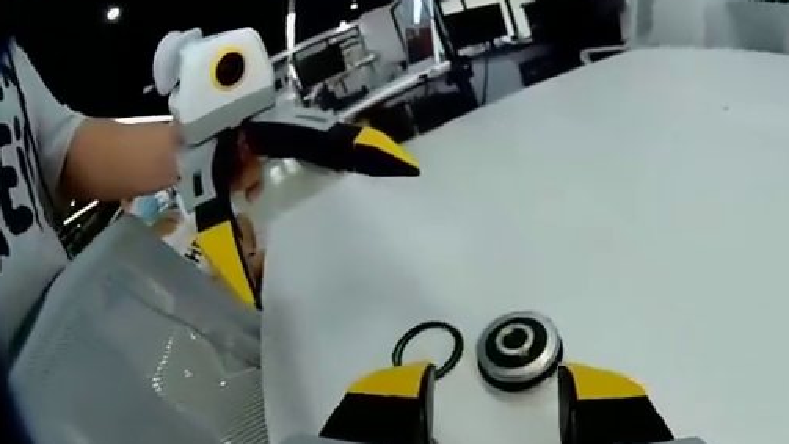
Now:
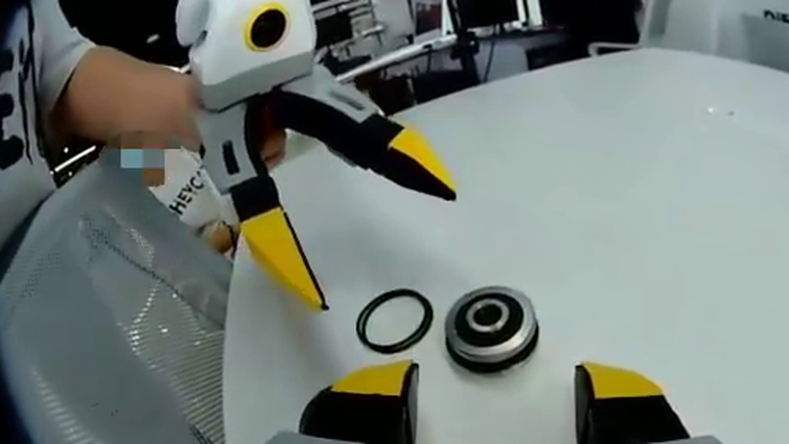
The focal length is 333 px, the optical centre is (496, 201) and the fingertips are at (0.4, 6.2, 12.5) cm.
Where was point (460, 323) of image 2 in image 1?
[490, 348]
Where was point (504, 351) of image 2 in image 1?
[531, 371]
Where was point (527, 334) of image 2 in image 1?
[552, 353]
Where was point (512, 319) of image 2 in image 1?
[537, 340]
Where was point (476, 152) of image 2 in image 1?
[478, 172]
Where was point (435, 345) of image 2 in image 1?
[468, 370]
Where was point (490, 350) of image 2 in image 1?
[518, 371]
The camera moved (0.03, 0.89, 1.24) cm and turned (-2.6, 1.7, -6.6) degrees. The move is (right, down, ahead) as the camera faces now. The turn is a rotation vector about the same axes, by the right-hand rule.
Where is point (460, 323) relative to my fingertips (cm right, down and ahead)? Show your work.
Same point in image 1: (490, 348)
Lens distortion: small
Without the rotation = (490, 348) rotated by (2.6, -1.7, 6.6) degrees = (465, 328)
Disparity in x = 465 − 460 = 5 px, too small to triangulate
Estimated depth ≈ 14.4 cm
Right of the camera ≈ -1.6 cm
Down from the camera ≈ 5.6 cm
Offset = (right, down, depth) − fingertips = (-1.6, 5.6, 14.4) − (0.4, 6.2, 12.5) = (-2.0, -0.6, 1.9) cm
Would the fingertips close on that exact spot? no
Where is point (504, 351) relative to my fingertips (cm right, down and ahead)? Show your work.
Same point in image 1: (531, 371)
Lens distortion: too large to triangulate
Estimated depth ≈ 13.0 cm
Right of the camera ≈ 0.3 cm
Down from the camera ≈ 6.3 cm
Offset = (right, down, depth) − fingertips = (0.3, 6.3, 13.0) − (0.4, 6.2, 12.5) = (-0.1, 0.1, 0.5) cm
Would the fingertips close on that exact spot? yes
